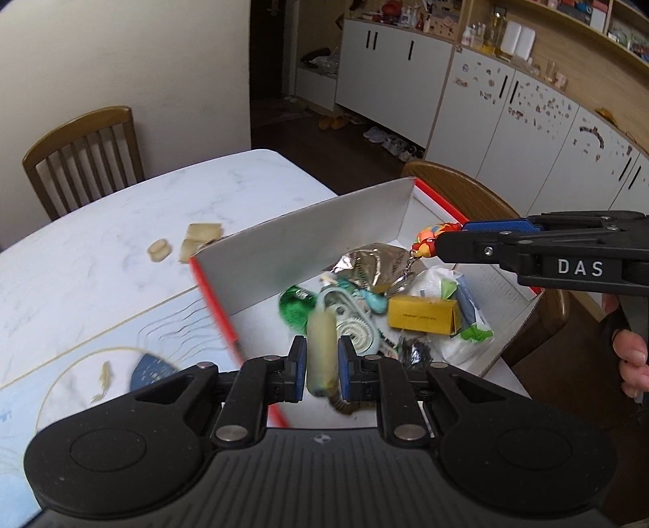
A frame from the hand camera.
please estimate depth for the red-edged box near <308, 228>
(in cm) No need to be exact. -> 31 cm.
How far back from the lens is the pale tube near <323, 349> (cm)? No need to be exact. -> 15 cm.
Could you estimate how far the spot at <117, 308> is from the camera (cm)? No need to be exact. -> 32 cm.
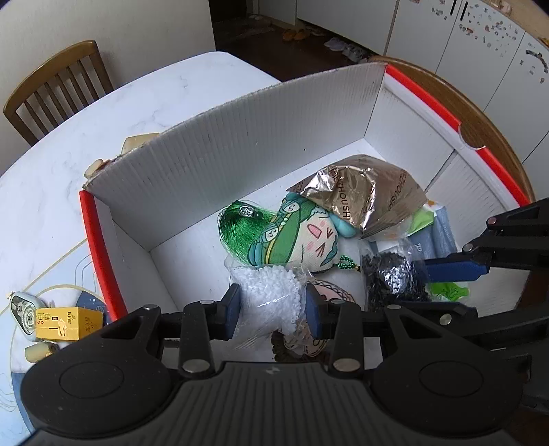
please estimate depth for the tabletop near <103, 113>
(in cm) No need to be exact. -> 33 cm.
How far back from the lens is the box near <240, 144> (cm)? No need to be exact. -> 19 cm.
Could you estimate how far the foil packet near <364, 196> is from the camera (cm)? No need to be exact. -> 17 cm.
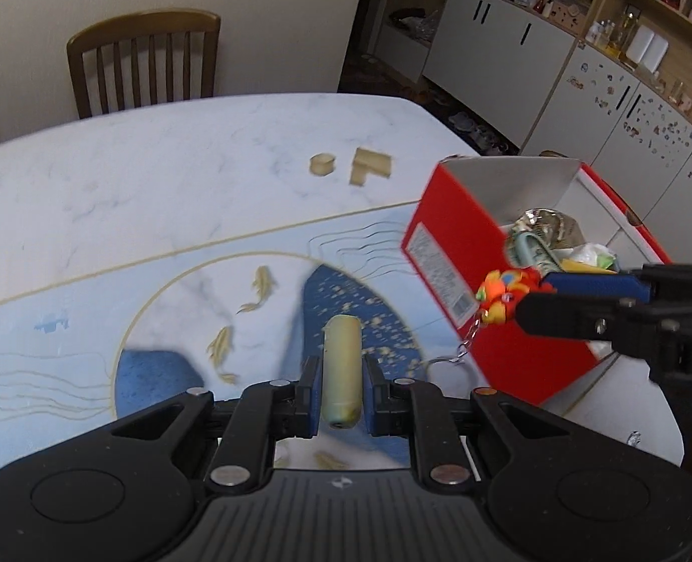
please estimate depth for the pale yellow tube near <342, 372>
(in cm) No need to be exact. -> 15 cm.
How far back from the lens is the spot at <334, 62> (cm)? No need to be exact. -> 126 cm.
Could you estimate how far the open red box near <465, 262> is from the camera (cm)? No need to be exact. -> 31 cm.
